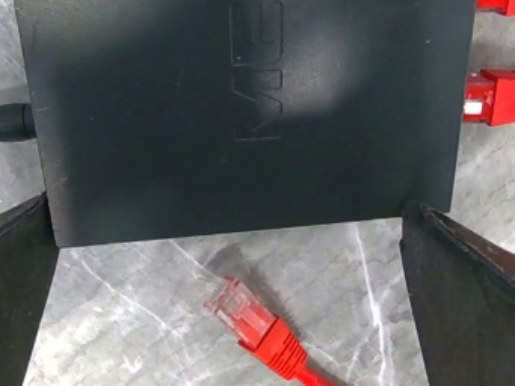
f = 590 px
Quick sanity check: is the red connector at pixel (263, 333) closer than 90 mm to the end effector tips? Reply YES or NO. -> YES
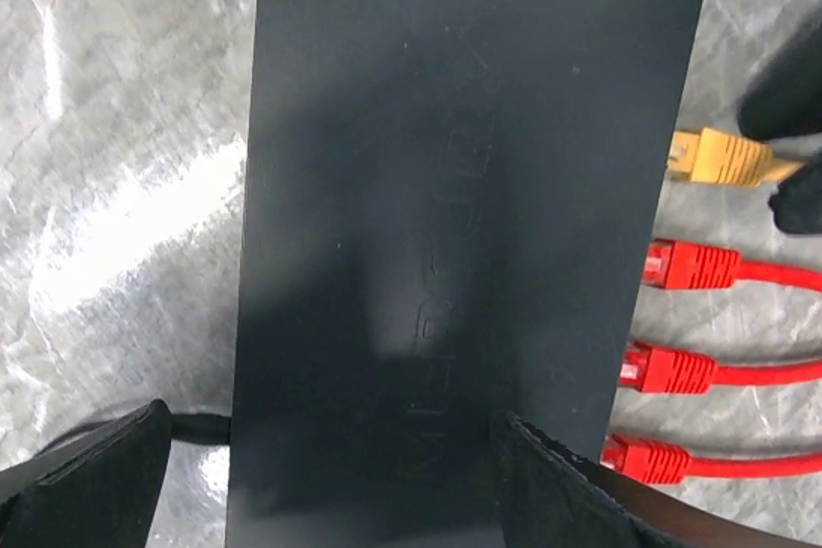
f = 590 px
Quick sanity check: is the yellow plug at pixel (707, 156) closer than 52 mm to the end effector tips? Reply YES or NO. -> NO
